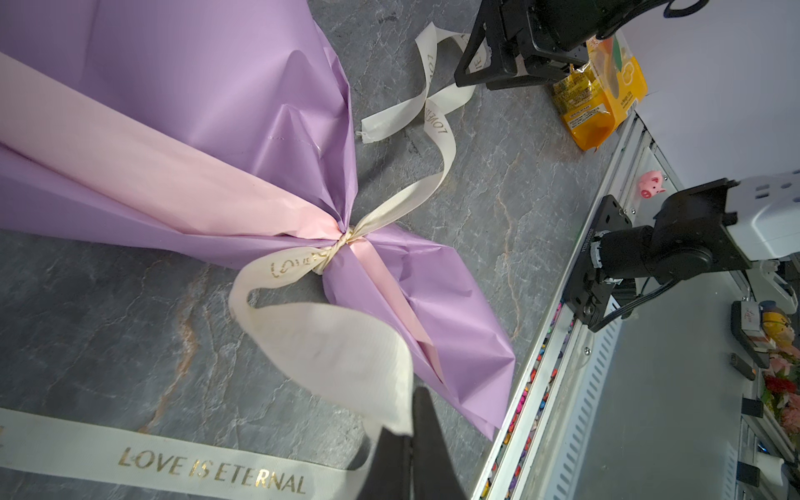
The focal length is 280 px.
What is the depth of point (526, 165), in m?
0.373
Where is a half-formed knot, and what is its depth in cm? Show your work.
Location: (343, 242)
Edges: (313, 271), (352, 227)
Size in pixels = sqrt((352 - 313)^2 + (271 - 227)^2) = 59 px
Physical size: about 4.2 cm
Distance = focal length * physical size / size in pixels = 280 * 4.2 / 59 = 19.9 cm
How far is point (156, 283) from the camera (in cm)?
19.0
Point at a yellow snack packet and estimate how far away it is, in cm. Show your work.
Location: (596, 98)
Edges: (566, 126), (630, 51)
Size in pixels = sqrt((630 - 566)^2 + (126 - 51)^2) = 99 px
Physical size: about 13.9 cm
Distance = focal length * physical size / size in pixels = 280 * 13.9 / 99 = 39.3 cm
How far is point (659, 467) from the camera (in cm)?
39.7
